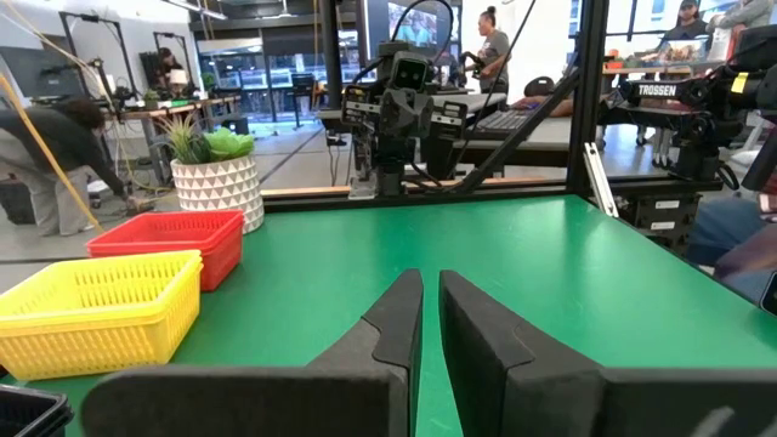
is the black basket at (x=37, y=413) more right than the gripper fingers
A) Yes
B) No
B
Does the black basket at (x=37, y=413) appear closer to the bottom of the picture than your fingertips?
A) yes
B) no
A
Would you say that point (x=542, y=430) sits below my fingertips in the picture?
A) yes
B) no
A
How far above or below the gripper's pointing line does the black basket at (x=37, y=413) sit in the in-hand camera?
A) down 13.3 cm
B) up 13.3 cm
A
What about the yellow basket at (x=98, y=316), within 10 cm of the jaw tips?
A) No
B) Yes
A
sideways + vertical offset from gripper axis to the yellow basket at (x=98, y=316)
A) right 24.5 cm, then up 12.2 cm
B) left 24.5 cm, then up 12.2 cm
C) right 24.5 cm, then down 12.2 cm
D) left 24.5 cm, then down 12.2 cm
D
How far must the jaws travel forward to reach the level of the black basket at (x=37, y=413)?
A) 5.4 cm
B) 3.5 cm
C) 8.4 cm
C
